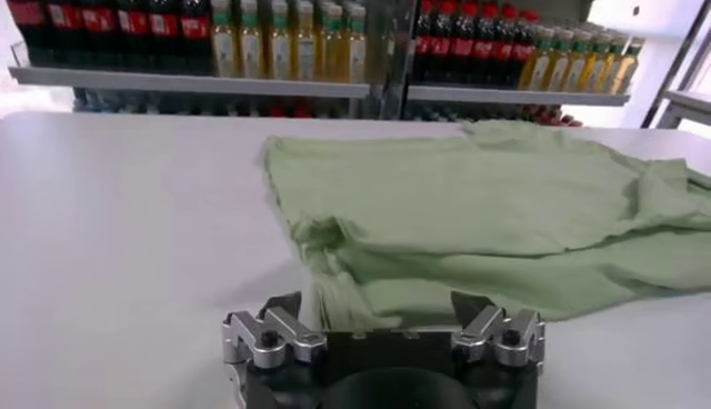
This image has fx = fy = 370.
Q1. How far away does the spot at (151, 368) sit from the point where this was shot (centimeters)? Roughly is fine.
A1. The camera is 21 cm from the spot at (151, 368).

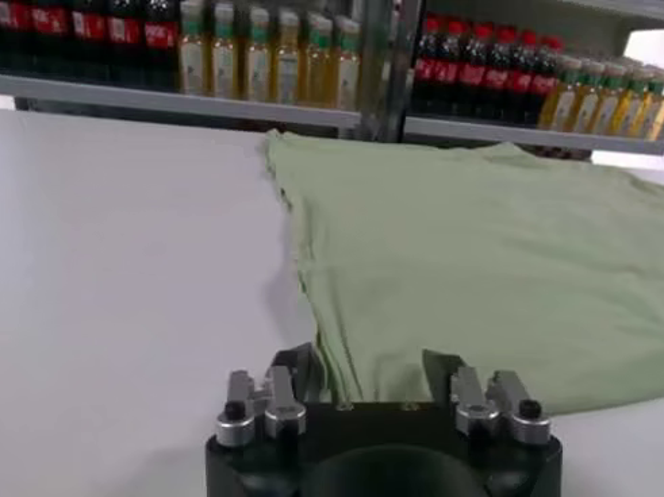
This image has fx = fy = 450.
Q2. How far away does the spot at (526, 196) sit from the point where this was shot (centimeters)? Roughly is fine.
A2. The camera is 52 cm from the spot at (526, 196).

